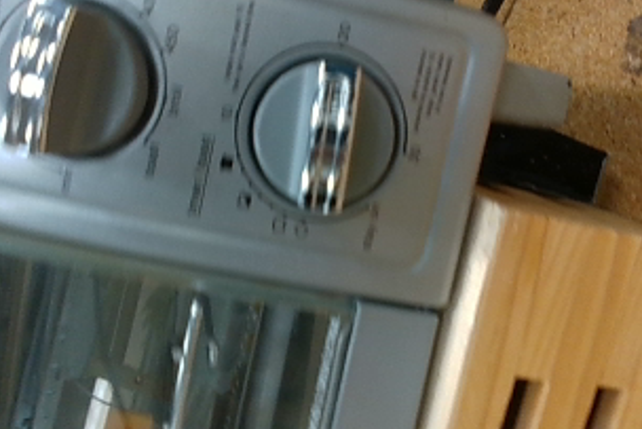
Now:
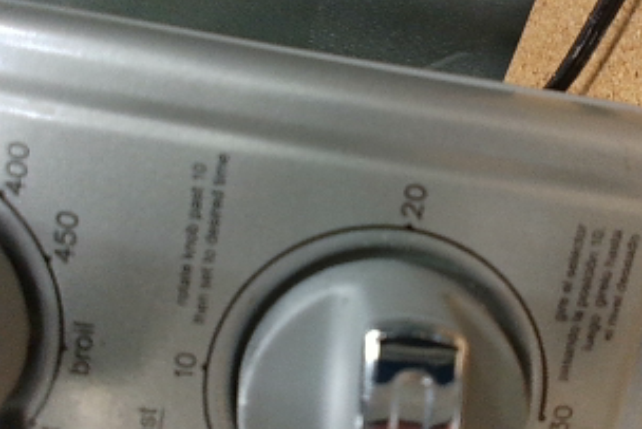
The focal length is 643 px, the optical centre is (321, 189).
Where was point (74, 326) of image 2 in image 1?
[172, 87]
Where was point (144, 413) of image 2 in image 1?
[204, 137]
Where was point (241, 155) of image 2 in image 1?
[261, 2]
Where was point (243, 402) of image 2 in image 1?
[257, 124]
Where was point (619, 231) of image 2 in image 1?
[442, 53]
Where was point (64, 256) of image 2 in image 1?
[170, 49]
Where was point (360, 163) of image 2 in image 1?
[318, 10]
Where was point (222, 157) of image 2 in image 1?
[251, 2]
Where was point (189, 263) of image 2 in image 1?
[232, 56]
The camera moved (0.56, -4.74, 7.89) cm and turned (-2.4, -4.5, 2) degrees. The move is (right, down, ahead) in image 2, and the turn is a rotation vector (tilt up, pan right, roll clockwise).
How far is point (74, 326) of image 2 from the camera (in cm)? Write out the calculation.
Same point in image 1: (172, 87)
Lens distortion: small
Without the rotation = (172, 87) rotated by (2.4, 4.5, -2) degrees = (220, 65)
Disparity in y = 65 - 326 = -261 px
Pixels from centre = 65 - 189 = -124 px
Depth = (focal length * move down - pixels from centre * move ahead) / disparity = (643 * (-4.74) - (-124) * 7.89) / (-261) = (-3047.82 - (-978.36)) / (-261) = -2069.46 / (-261) = 7.9 cm
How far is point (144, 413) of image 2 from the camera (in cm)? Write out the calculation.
Same point in image 1: (204, 137)
Lens distortion: small
Without the rotation = (204, 137) rotated by (2.4, 4.5, -2) degrees = (253, 114)
Disparity in y = 114 - 413 = -299 px
Pixels from centre = 114 - 189 = -75 px
Depth = (focal length * move down - pixels from centre * move ahead) / disparity = (643 * (-4.74) - (-75) * 7.89) / (-299) = (-3047.82 - (-591.75)) / (-299) = -2456.07 / (-299) = 8.2 cm
